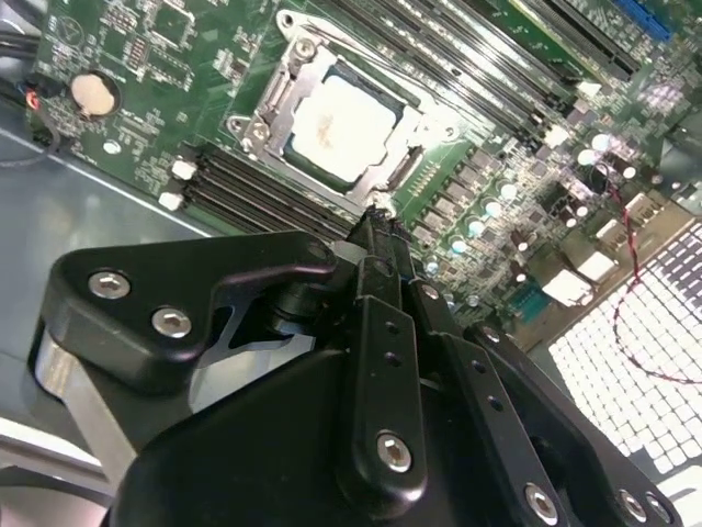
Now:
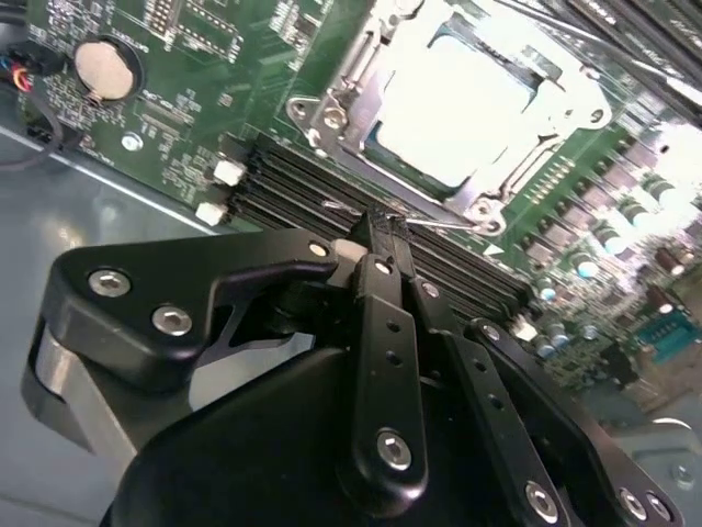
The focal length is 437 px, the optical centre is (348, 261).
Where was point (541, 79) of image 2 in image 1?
[403, 105]
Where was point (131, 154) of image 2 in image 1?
[110, 156]
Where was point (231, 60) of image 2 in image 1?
[186, 89]
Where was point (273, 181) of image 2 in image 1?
[219, 178]
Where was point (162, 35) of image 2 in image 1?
[136, 71]
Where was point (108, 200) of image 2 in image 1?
[91, 191]
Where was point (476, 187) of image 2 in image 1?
[368, 182]
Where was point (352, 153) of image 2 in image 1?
[276, 157]
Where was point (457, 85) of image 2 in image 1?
[345, 108]
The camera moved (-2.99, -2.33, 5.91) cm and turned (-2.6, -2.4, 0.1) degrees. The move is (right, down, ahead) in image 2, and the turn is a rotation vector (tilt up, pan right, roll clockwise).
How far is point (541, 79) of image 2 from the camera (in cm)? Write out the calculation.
Match in image 1: (403, 105)
Lens distortion: small
Without the rotation = (403, 105) rotated by (2.6, 2.4, -0.1) degrees = (423, 81)
Shift in x = 423 - 541 = -118 px
Pixels from centre = 423 - 348 = 75 px
Depth = (focal length * move right - pixels from centre * move ahead) / shift = (437 * (-2.99) - 75 * 5.91) / (-118) = (-1306.63 - 443.25) / (-118) = -1749.88 / (-118) = 14.8 cm
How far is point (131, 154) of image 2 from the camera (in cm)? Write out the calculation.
Match in image 1: (110, 156)
Lens distortion: small
Without the rotation = (110, 156) rotated by (2.6, 2.4, -0.1) degrees = (130, 138)
Shift in y = 138 - 154 = -16 px
Pixels from centre = 138 - 261 = -123 px
Depth = (focal length * move down - pixels from centre * move ahead) / shift = (437 * (-2.33) - (-123) * 5.91) / (-16) = (-1018.21 - (-726.93)) / (-16) = -291.28 / (-16) = 18.2 cm
